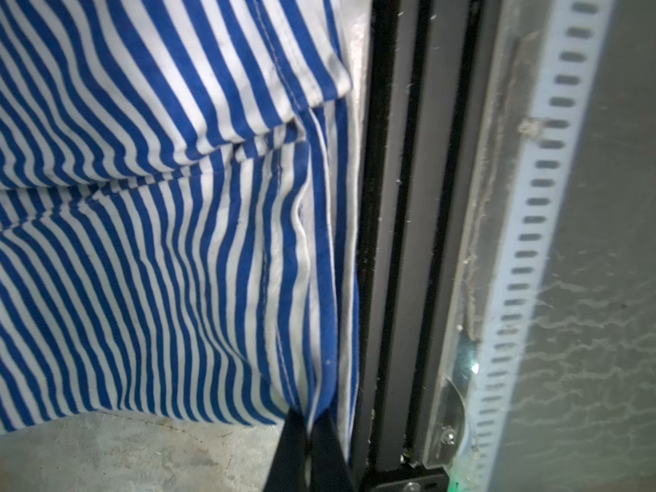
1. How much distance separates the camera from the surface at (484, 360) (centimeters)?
21.4
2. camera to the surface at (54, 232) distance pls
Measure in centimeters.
11.4
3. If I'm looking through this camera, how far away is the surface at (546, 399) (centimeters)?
24.3
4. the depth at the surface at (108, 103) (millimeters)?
96
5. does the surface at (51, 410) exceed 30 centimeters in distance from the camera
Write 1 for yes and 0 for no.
0
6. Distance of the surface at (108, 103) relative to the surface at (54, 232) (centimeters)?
6.3
